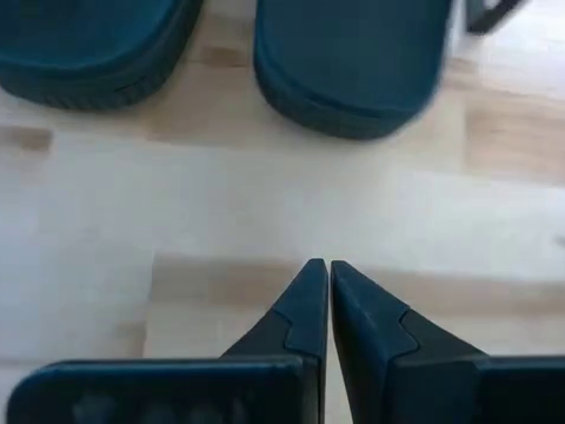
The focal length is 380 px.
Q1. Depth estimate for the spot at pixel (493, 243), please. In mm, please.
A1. around 162 mm

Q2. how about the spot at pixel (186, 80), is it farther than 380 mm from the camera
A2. no

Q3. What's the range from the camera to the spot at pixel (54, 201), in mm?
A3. around 145 mm

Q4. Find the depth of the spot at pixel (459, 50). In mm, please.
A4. around 170 mm

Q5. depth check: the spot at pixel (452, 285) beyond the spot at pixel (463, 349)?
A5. yes

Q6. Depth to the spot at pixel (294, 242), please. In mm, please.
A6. around 153 mm

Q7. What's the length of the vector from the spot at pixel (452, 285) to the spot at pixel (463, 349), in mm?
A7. around 107 mm

